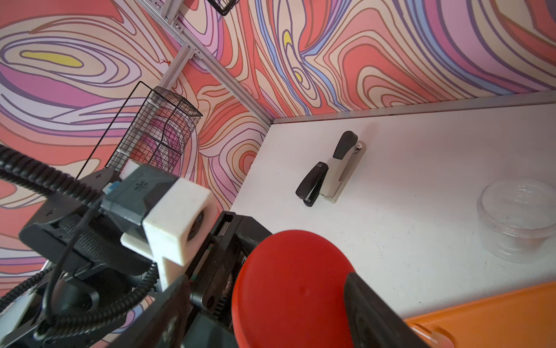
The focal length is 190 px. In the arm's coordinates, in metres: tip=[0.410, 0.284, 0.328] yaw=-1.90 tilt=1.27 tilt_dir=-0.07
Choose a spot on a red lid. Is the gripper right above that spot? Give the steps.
Red lid: at (288, 308)
Going straight down, the gripper lands at: (407, 332)
Gap right in the picture ~ 0.010 m (measured in the arm's xy plane; from this camera angle, the point appears left of the landing spot)
Gap up in the picture ~ -0.010 m (measured in the arm's xy plane; from this camera angle, the point appears above the landing spot)
Picture right, in the arm's axes = (cos(yaw), sin(yaw)) = (cos(-1.90), sin(-1.90)) = (-0.323, -0.946)
Picture up, in the arm's axes = (-sin(yaw), cos(yaw)) = (0.946, -0.323)
Move = gap right * picture right + gap up * picture up = 0.010 * (-0.323, -0.946) + (-0.010) * (0.946, -0.323) = (-0.013, -0.006) m
Goal = tip + move = (0.410, 0.284) + (-0.013, -0.006) = (0.397, 0.278) m
Length of the move = sqrt((-0.013)**2 + (-0.006)**2) = 0.014 m
Lined up (within 0.02 m)? 0.014 < 0.02, so yes
